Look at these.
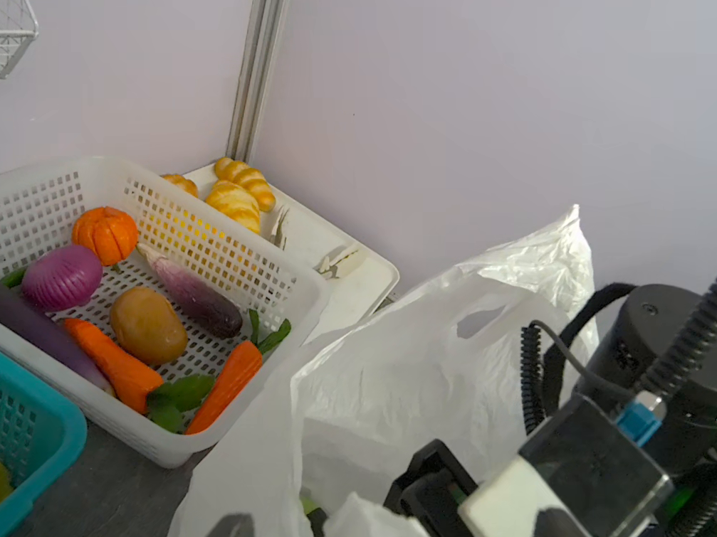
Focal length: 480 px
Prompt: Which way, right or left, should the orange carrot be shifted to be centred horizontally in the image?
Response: right

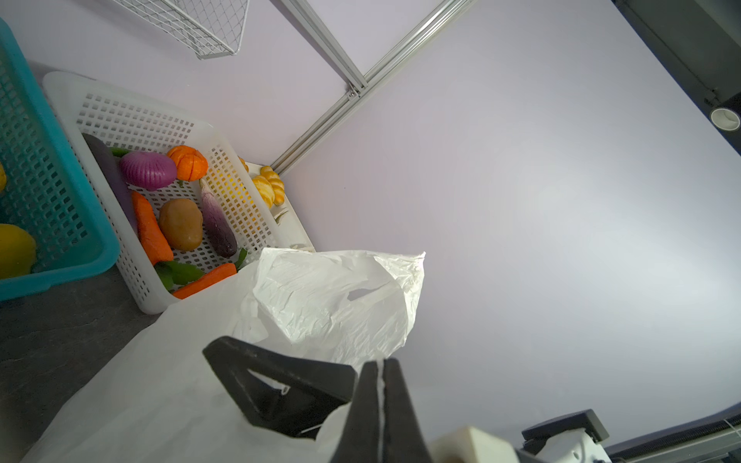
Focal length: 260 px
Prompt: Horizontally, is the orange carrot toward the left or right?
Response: left

